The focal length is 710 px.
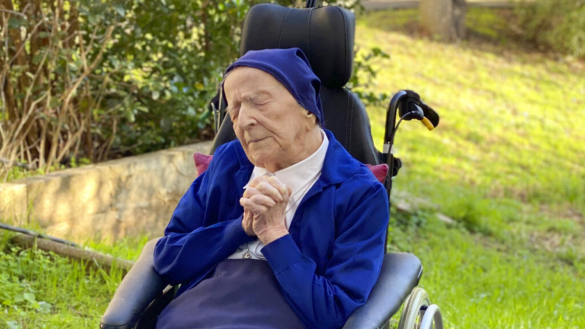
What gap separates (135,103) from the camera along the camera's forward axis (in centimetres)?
464

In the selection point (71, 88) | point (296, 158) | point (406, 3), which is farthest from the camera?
point (406, 3)

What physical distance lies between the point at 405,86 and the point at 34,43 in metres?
6.39

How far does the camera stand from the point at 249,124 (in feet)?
6.61

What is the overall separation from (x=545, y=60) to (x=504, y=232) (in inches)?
286

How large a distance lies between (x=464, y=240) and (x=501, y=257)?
360 mm

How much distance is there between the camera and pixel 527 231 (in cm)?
623

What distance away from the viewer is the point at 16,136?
4.28 m

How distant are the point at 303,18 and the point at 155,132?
2.46m

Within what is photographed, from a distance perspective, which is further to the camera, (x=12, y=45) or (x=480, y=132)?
(x=480, y=132)

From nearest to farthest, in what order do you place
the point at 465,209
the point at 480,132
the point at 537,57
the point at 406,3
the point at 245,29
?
the point at 245,29 → the point at 465,209 → the point at 480,132 → the point at 537,57 → the point at 406,3

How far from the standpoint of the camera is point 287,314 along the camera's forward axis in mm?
2041

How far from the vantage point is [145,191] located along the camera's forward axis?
15.0 ft

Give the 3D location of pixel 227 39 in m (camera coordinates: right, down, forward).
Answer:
(-0.47, -0.90, 5.11)

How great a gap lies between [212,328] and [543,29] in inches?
500

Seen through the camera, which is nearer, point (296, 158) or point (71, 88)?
point (296, 158)

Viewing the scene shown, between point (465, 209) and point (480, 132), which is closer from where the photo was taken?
point (465, 209)

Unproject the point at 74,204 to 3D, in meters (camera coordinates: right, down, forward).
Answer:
(-1.27, 0.23, 4.13)

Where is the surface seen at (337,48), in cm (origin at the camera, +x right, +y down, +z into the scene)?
(17, -43, 265)

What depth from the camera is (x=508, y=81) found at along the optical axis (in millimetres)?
11125

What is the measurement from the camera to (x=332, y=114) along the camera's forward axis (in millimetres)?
2764

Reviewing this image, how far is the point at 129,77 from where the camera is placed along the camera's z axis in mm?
4941

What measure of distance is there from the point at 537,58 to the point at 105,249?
34.3 ft
